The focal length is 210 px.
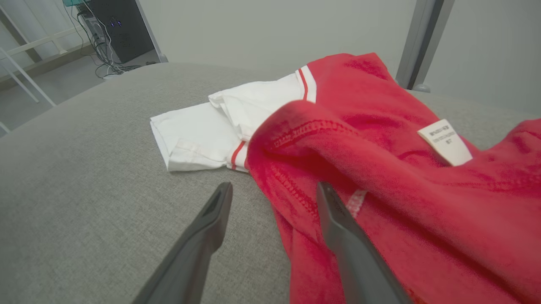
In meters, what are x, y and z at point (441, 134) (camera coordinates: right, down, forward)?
(0.108, -0.022, 0.130)

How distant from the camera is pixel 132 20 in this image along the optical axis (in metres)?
1.583

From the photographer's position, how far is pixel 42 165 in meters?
0.221

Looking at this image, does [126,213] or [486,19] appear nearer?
[126,213]

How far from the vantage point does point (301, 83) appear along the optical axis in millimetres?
233

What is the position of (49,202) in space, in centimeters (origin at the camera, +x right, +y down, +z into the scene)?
(-19.7, 3.0, 18.0)

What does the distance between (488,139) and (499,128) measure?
27 mm

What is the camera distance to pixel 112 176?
0.186m

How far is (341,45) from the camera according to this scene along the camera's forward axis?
0.540m

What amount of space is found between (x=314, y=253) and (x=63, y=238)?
184mm

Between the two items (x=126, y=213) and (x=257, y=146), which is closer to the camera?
(x=257, y=146)

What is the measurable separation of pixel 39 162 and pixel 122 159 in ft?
0.401

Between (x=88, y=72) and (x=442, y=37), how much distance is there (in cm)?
229.2

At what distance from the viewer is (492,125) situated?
0.179 m

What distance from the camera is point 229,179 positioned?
162mm

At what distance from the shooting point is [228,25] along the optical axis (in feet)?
2.197

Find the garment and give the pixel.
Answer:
(381, 169)

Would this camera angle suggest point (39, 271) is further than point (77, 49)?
No
